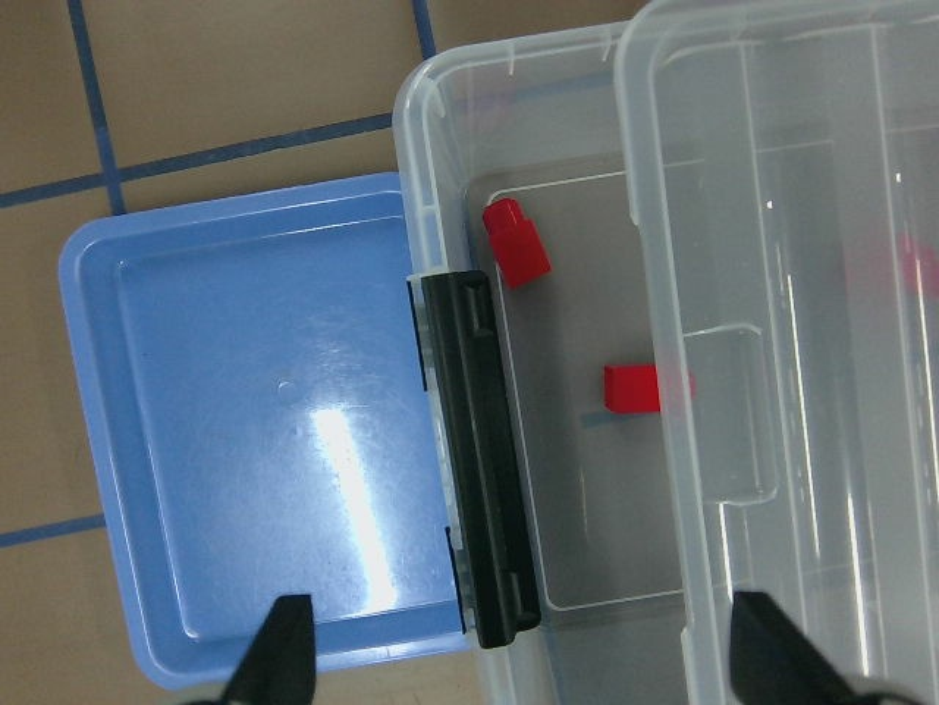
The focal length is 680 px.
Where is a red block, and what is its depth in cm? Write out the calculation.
Pixel: (517, 243)
Opposite edges: (498, 200), (531, 282)
Size in pixels = sqrt((531 - 498)**2 + (282 - 200)**2) = 88 px
Actual size ~ 5.9 cm
Depth = focal length * actual size / size in pixels = 680 * 5.9 / 88 = 45.6 cm
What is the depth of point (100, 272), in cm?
47.2
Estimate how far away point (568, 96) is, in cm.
36.0
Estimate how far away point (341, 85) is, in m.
0.480
